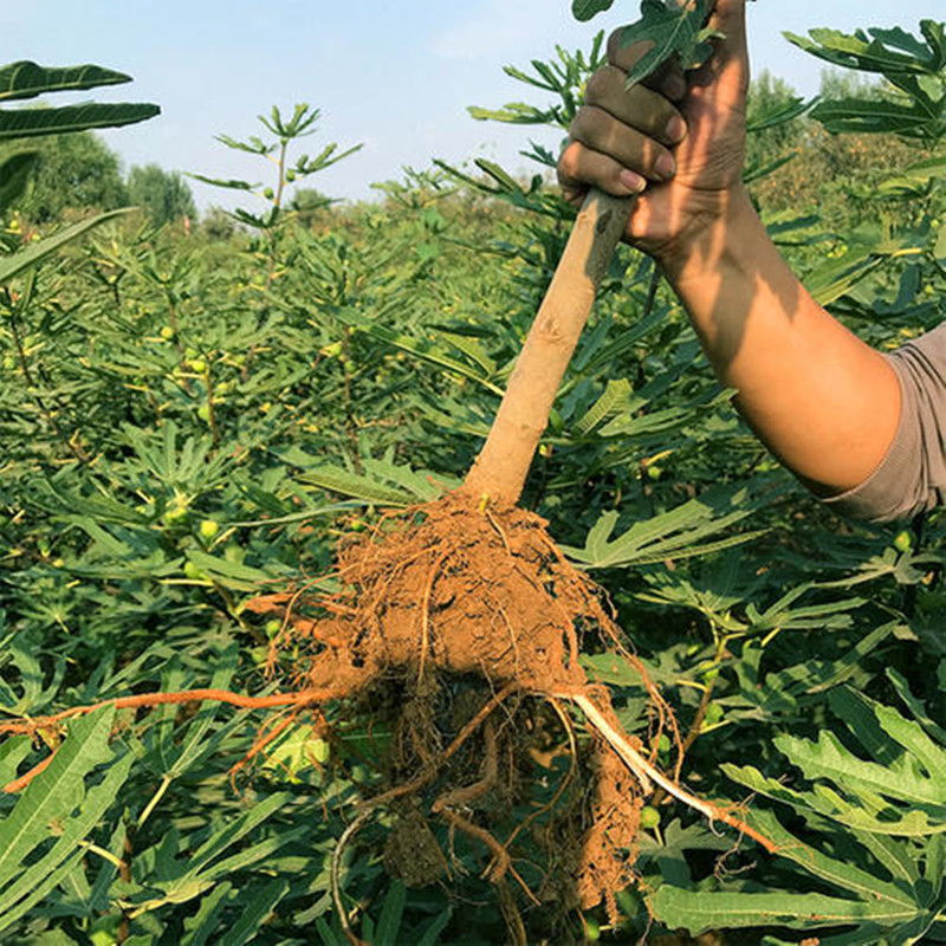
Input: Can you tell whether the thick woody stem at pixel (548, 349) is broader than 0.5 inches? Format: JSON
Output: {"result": true}
